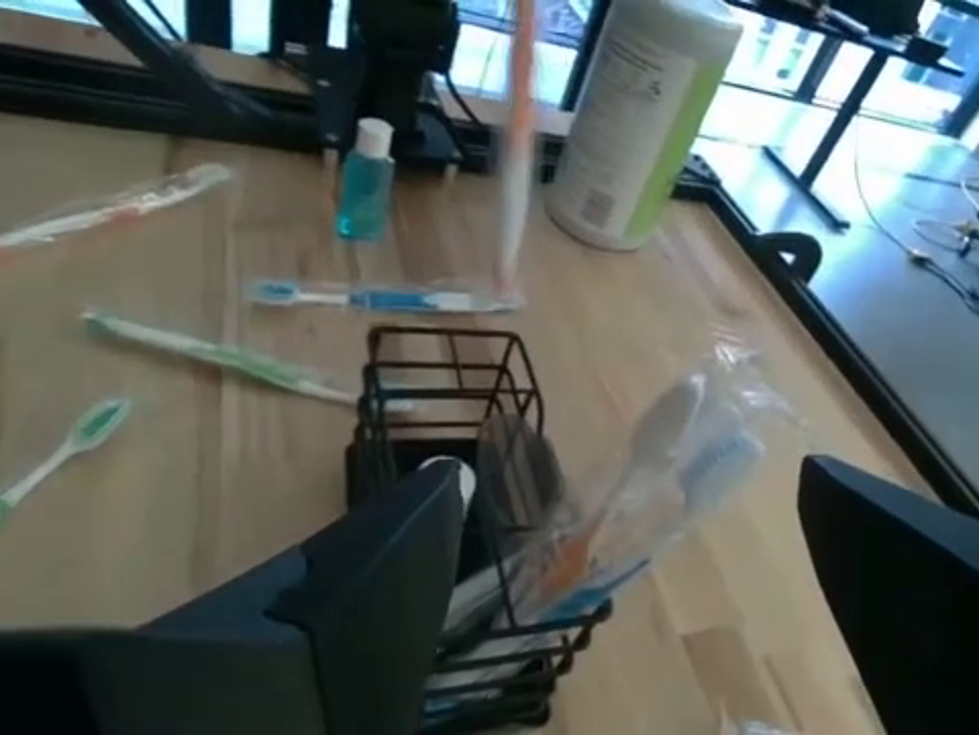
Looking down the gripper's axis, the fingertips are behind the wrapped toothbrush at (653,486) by 3.5 inches.
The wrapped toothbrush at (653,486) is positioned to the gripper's right.
